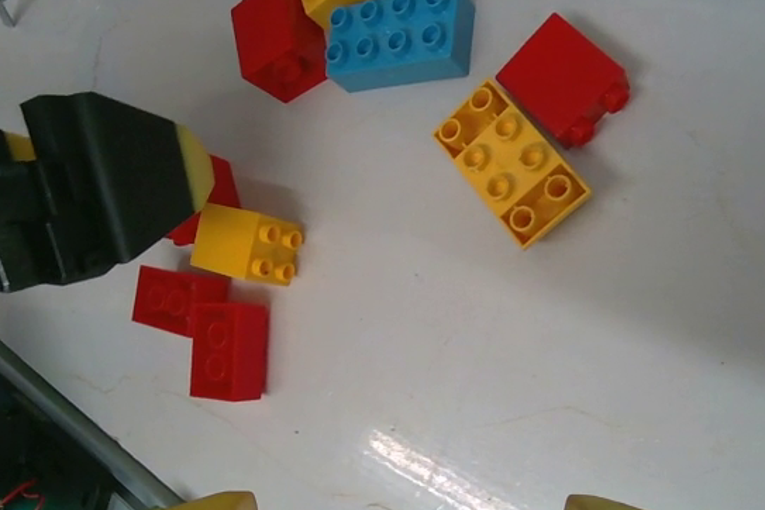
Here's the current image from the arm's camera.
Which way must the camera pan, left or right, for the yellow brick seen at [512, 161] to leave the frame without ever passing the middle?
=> left
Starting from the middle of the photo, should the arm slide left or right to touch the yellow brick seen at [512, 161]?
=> right
